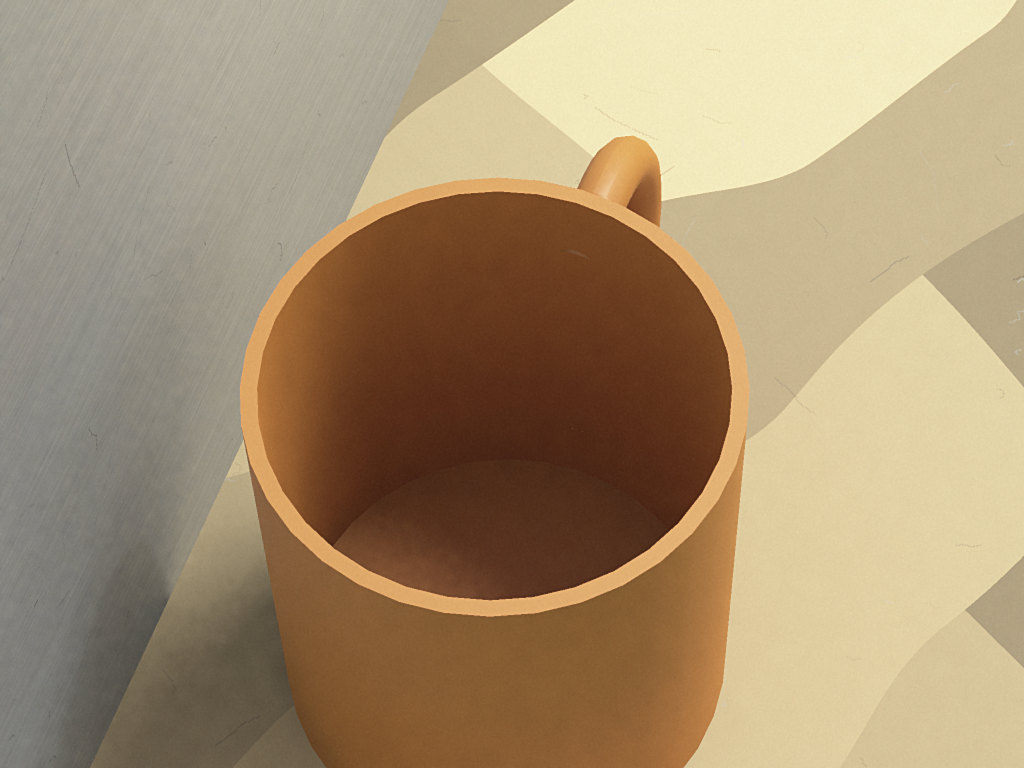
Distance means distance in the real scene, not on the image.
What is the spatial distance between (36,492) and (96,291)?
0.119 feet

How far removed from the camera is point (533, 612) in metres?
0.515

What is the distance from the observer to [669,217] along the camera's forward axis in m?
0.677

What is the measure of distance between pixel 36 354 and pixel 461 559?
5.55 inches

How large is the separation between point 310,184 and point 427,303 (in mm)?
68

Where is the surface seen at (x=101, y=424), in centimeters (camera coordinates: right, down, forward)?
(-7.4, 0.7, 55.7)

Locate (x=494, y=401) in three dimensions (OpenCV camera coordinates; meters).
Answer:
(-0.004, 0.004, 0.622)

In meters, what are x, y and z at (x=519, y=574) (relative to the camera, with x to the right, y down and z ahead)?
(0.002, 0.039, 0.628)

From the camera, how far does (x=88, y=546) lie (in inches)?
22.47

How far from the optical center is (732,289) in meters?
0.667

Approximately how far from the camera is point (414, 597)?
0.516 metres

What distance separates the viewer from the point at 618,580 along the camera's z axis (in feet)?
1.697

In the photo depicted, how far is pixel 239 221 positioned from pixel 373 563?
78mm

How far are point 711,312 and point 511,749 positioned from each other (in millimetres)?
88

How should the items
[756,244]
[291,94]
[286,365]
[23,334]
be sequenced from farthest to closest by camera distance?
[756,244] → [291,94] → [286,365] → [23,334]

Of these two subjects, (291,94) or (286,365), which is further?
(291,94)

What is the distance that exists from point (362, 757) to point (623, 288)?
0.102 metres

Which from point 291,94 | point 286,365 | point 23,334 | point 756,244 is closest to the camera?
point 23,334

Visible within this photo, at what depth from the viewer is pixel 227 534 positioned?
0.639 metres

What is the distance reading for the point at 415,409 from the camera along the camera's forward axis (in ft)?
2.024

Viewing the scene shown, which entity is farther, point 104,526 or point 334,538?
point 334,538

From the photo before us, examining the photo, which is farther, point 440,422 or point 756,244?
point 756,244

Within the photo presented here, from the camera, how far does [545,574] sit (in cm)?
62.8
